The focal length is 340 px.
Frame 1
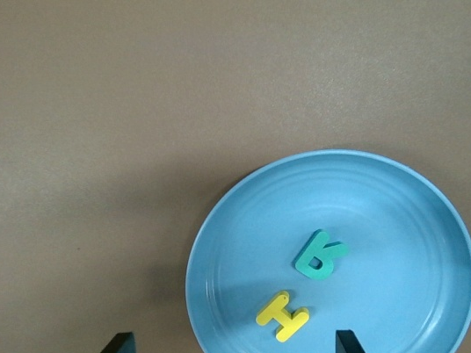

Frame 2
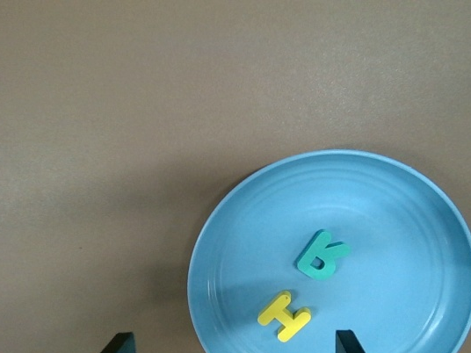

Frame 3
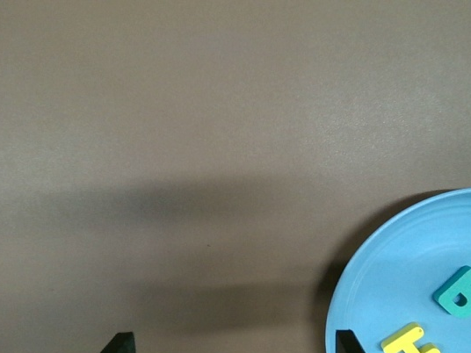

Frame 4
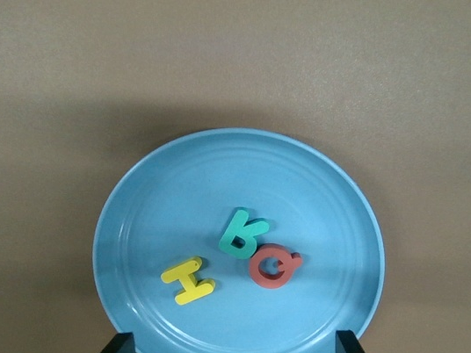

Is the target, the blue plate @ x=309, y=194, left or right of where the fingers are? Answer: Right.
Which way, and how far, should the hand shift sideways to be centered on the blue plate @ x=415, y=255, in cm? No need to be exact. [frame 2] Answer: Right 12 centimeters.
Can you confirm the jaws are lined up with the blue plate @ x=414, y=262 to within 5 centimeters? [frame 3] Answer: No.
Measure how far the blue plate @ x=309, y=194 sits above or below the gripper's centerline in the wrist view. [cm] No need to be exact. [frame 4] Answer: Up 6 centimeters.
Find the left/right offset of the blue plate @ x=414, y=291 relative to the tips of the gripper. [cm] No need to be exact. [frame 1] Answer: Right 13 centimeters.
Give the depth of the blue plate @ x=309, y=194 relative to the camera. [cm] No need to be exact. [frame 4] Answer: 23 centimeters.
